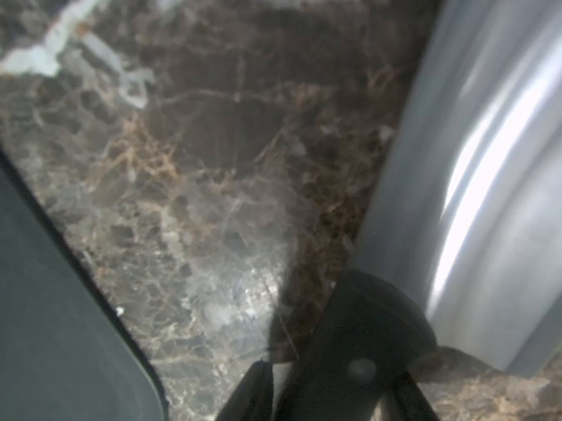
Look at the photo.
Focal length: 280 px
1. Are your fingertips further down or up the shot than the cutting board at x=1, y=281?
In the shot, the fingertips appear further down.
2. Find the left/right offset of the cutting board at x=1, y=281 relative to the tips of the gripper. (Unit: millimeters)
109 mm left to line up with the cutting board at x=1, y=281.
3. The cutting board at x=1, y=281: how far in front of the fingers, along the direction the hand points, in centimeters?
About 1.1 cm, forward only.
